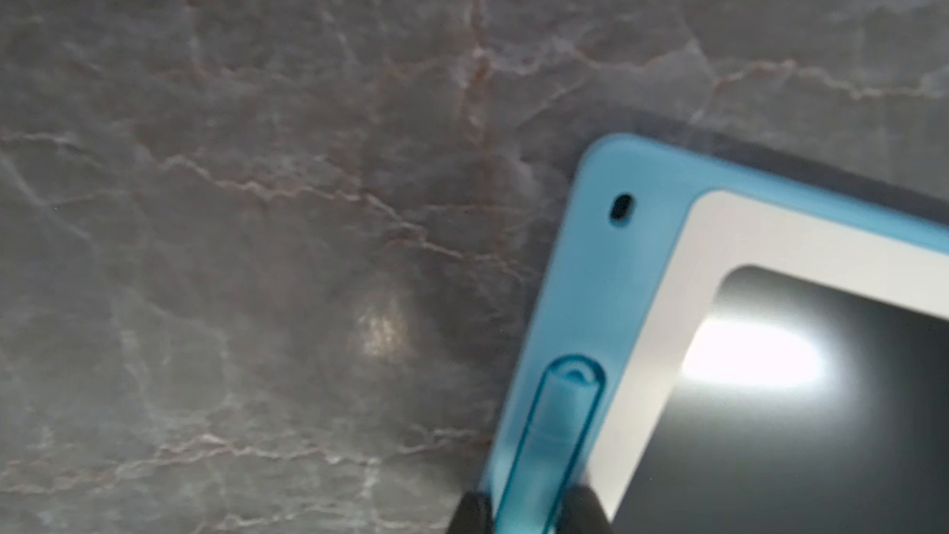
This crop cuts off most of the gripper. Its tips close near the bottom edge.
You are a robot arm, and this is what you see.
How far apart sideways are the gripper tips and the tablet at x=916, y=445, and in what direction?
right by 0.065 m
